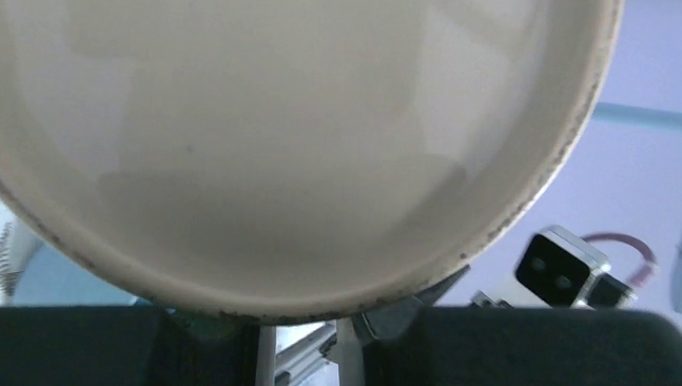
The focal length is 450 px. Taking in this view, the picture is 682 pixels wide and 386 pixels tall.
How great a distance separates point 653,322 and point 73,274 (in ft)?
1.120

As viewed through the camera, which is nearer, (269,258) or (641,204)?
(269,258)

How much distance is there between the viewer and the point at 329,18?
0.067 meters

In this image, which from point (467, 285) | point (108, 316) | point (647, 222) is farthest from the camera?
point (467, 285)

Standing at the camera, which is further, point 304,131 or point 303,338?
point 303,338

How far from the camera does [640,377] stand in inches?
1.28

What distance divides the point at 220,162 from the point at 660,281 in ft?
2.776

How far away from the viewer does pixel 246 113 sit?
68 mm

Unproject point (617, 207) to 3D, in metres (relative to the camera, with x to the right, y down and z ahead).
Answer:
(0.444, 0.022, 0.751)

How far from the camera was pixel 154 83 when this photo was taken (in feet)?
0.218

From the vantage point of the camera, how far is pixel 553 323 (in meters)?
0.035

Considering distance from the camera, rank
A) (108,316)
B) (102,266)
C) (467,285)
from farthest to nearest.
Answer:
(467,285) → (102,266) → (108,316)

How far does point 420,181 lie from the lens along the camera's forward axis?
0.232 feet

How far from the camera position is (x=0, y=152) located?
59 millimetres

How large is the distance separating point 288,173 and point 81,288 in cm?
30.3

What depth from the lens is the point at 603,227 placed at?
75.8 cm

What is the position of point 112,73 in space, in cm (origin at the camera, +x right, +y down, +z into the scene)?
(-3.5, -1.8, 6.6)

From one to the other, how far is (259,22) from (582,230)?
32.29 inches

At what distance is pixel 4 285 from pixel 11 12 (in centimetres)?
27.5

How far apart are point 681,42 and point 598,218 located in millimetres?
297

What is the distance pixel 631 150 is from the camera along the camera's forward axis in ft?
2.424

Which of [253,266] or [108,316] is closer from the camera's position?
[108,316]

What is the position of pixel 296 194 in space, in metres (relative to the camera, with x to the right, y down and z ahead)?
(-0.007, 0.000, 0.070)
